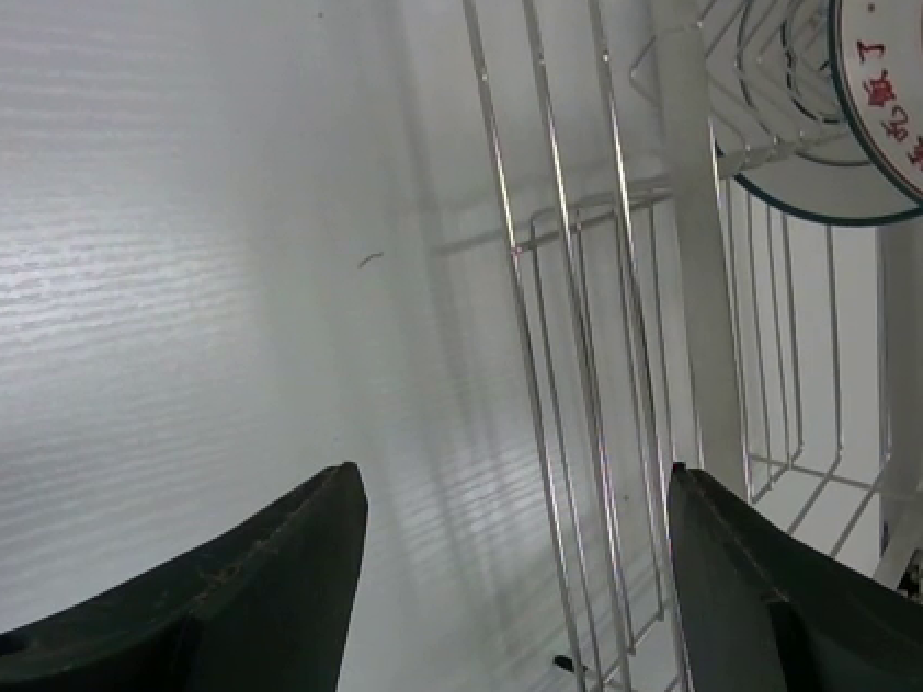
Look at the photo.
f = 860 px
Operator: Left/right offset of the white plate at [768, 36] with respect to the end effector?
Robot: Right 121 mm
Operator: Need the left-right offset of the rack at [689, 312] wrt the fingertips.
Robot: Right 49 mm
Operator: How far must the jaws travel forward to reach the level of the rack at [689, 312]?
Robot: Around 96 mm
